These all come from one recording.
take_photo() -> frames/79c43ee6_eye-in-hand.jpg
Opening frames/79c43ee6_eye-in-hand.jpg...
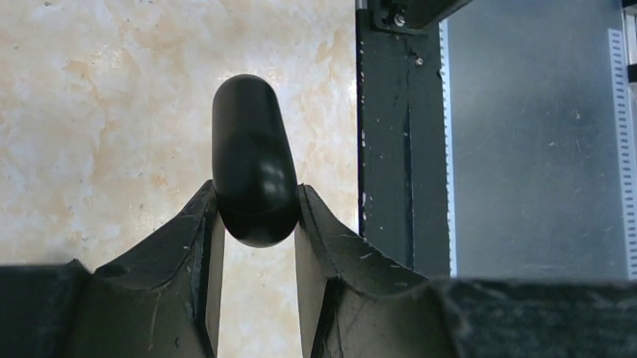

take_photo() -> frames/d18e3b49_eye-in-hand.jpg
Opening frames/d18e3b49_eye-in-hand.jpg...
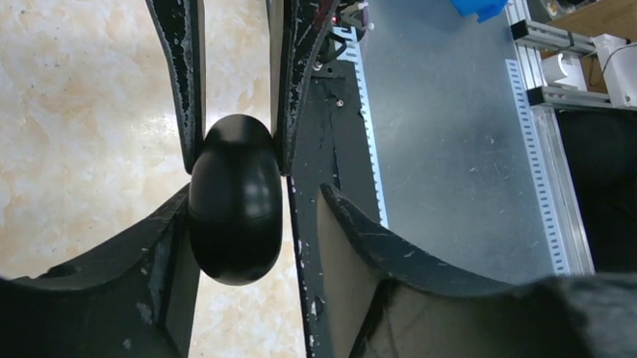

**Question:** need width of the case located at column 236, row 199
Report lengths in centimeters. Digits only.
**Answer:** 2.4

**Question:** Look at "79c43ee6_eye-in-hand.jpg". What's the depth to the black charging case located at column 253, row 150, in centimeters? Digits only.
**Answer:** 11.7

